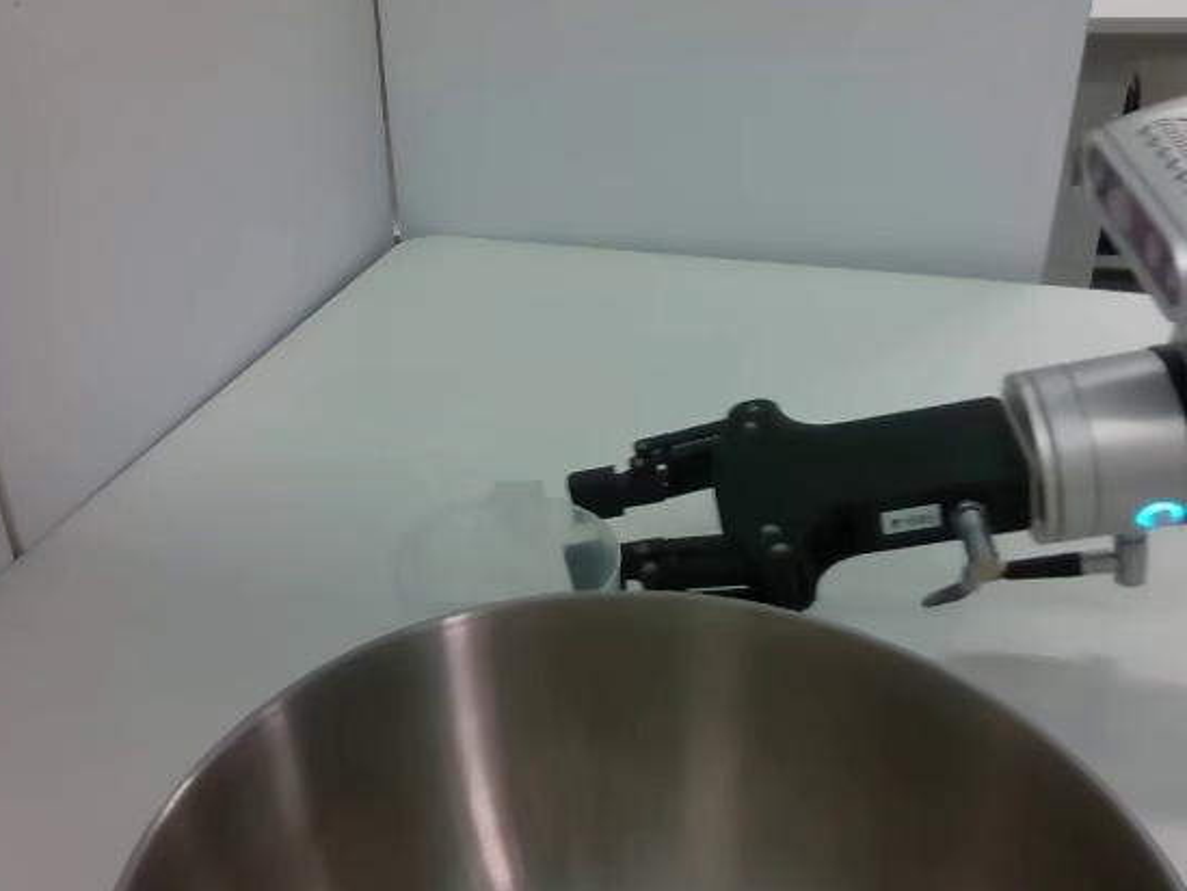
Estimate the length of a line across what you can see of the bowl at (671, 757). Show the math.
Physical span ≈ 20.8 cm
Edge pixels: (167, 805), (1118, 805)
Span in pixels = 1118 - 167 = 951 px
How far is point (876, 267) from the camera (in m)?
0.78
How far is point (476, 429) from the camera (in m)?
0.63
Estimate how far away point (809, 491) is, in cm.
42.0
